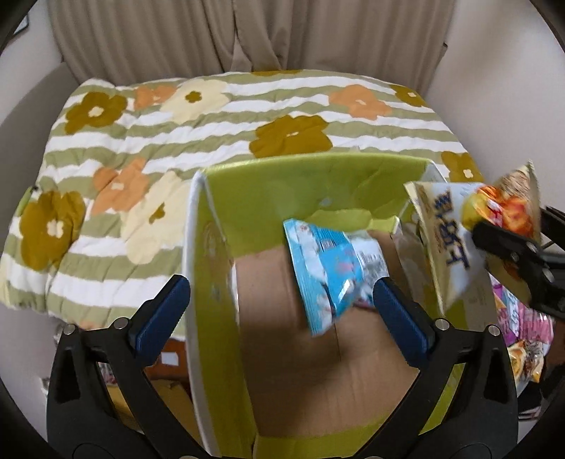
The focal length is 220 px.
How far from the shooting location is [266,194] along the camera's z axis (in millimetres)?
199

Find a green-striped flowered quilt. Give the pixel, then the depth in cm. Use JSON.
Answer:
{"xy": [177, 134], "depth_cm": 62.7}

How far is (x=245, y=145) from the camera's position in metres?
0.60

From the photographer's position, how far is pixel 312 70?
86.0cm

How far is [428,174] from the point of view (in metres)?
0.20

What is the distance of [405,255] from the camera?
0.824 ft

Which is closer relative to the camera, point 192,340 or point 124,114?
point 192,340

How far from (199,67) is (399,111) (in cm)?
101.8

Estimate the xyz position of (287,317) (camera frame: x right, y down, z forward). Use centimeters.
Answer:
(0.6, 11.0, 22.0)

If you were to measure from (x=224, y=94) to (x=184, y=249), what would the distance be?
801 mm

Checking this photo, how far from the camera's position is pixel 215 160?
57.5cm

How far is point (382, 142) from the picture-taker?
2.222 ft

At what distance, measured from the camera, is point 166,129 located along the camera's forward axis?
633mm

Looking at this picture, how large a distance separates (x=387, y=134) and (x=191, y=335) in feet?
2.73

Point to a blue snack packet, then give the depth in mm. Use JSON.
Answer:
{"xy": [328, 272], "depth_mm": 182}

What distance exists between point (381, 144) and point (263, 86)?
52.6 cm

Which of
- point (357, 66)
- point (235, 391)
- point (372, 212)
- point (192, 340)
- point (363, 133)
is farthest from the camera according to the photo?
point (357, 66)

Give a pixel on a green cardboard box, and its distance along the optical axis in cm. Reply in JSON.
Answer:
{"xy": [219, 226], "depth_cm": 20.4}

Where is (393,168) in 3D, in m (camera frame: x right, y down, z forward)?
(0.118, -0.051, 0.206)

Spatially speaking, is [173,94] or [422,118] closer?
[173,94]
